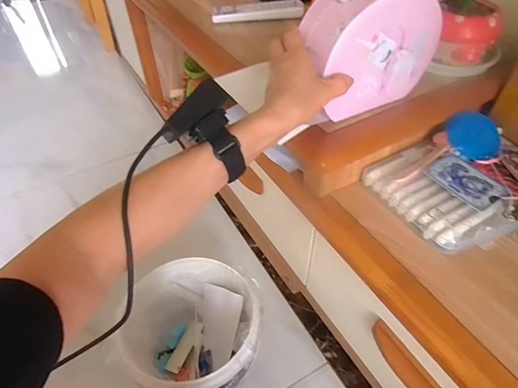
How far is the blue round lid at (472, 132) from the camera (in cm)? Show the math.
Edges: (446, 136), (501, 136)
Actual span ≈ 7.8 cm
Span in pixels = 501 - 446 = 55 px
Focal length ≈ 360 px
Distance = focal length · actual span / span in pixels = 360 · 7.8 / 55 = 51.1 cm
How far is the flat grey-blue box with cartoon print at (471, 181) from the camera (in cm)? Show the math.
Edges: (435, 160), (494, 202)
Actual span ≈ 9.6 cm
Span in pixels = √((494 - 435)² + (202 - 160)²) = 72 px
Distance = focal length · actual span / span in pixels = 360 · 9.6 / 72 = 48.0 cm
